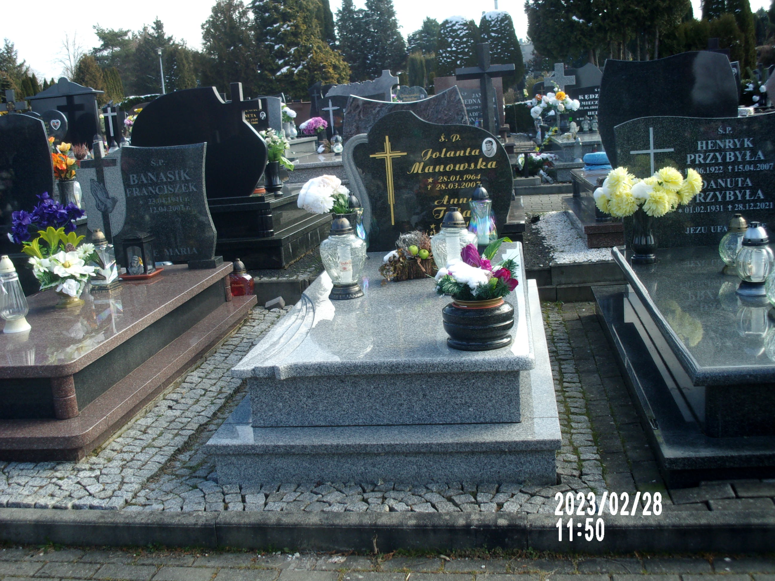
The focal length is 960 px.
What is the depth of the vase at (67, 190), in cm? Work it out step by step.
Edges: (66, 180), (66, 205)
True span ≈ 18.0 cm
Apparent span = 205 − 180 = 25 px
Distance from the camera = focal length × true span / apparent span = 960 × 18.0 / 25 = 691.2 cm
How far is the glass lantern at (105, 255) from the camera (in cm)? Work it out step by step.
Edges: (96, 229), (106, 290)
True span ≈ 35.0 cm
Apparent span = √((106 − 96)² + (290 − 229)²) = 62 px
Distance from the camera = focal length × true span / apparent span = 960 × 35.0 / 62 = 541.9 cm
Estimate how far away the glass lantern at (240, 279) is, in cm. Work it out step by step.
Edges: (238, 258), (242, 295)
True span ≈ 24.4 cm
Apparent span = √((242 − 238)² + (295 − 258)²) = 37 px
Distance from the camera = focal length × true span / apparent span = 960 × 24.4 / 37 = 633.1 cm
